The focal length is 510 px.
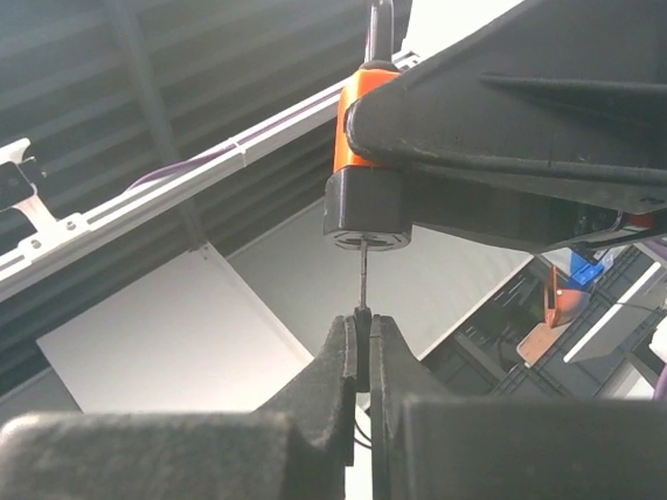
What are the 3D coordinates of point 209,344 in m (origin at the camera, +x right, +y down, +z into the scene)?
(-0.560, 0.432, 2.361)

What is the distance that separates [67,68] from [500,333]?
7.501 feet

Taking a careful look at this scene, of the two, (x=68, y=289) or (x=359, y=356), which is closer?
(x=359, y=356)

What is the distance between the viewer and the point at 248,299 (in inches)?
98.63

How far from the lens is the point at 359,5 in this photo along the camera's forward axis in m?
2.411

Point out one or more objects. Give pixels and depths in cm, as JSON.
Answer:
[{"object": "orange-and-black padlock", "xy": [368, 195], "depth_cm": 12.3}]

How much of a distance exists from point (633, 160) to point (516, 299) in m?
2.882

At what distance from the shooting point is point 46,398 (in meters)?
2.348

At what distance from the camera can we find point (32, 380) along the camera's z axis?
7.914 ft

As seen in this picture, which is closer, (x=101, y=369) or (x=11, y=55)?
(x=11, y=55)

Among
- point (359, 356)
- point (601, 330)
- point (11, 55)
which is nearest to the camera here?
point (359, 356)

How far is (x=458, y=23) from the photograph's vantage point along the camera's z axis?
2.320ft

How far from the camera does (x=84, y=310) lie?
243.5 cm

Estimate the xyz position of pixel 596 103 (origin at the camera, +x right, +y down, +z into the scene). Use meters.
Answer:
(0.064, -0.035, 0.118)

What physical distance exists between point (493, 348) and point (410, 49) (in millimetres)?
2152

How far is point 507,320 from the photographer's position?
9.004 feet

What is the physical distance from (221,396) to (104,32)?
146.0 cm

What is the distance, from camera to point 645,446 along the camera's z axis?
0.100ft
